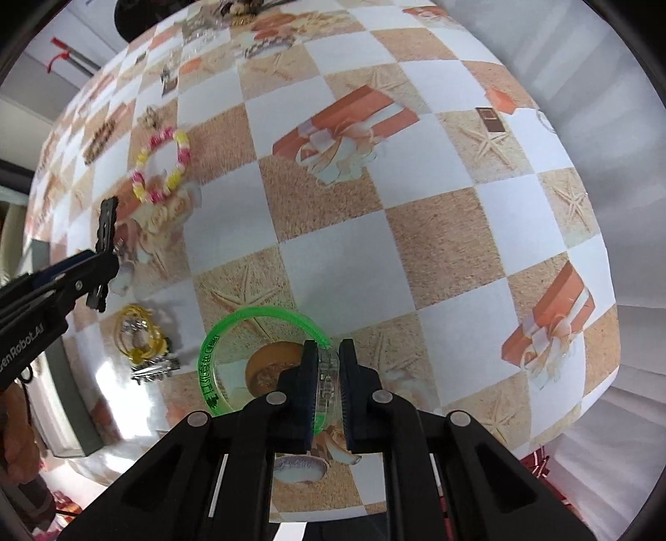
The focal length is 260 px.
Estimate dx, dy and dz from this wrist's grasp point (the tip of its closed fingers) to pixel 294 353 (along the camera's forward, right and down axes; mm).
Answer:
(22, -20, 5)

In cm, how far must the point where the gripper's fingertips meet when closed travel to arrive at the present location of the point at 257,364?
5.2

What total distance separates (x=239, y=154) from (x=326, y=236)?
0.091m

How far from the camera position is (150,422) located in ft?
0.530

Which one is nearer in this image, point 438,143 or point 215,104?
point 438,143

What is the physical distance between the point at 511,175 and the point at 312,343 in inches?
6.97

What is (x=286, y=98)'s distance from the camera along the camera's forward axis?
0.520 ft

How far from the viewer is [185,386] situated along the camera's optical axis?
0.158 m

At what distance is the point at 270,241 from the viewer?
0.155 meters

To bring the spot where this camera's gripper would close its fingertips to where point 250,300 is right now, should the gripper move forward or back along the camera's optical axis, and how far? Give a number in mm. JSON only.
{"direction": "forward", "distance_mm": 25}

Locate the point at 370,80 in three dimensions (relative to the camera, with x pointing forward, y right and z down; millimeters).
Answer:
(152, 35, -160)

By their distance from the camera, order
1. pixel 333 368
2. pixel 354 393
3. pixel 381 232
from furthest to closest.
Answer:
1. pixel 381 232
2. pixel 333 368
3. pixel 354 393

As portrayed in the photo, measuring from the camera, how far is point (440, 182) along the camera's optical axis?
14.4 cm

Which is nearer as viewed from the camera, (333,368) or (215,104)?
(333,368)

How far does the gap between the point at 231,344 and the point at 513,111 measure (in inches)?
11.48

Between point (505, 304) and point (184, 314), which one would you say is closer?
point (505, 304)

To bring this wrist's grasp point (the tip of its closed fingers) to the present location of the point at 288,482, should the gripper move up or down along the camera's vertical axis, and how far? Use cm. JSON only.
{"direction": "down", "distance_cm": 10.6}

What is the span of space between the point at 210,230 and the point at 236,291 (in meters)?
0.046

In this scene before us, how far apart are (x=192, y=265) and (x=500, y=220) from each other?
211mm

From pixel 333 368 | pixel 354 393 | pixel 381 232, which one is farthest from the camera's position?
pixel 381 232

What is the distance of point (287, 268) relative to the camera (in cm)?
15.3

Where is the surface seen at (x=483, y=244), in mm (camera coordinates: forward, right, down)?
(139, 100, -25)

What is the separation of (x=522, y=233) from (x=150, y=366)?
0.290 meters

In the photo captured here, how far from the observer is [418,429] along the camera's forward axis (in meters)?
0.057

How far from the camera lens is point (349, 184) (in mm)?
151

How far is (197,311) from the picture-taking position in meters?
0.159

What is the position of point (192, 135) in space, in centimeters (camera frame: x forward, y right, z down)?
(16.7, -11.2, -12.4)
